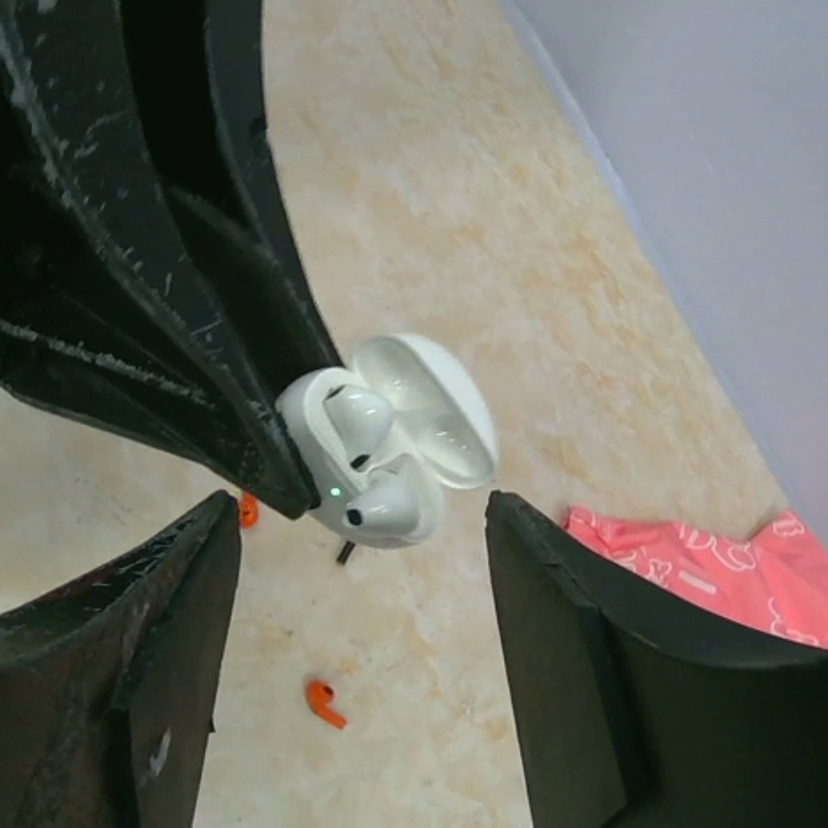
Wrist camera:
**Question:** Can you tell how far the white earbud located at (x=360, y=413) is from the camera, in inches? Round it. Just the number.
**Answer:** 6

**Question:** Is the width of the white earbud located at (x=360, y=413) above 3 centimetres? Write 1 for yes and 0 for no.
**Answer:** 0

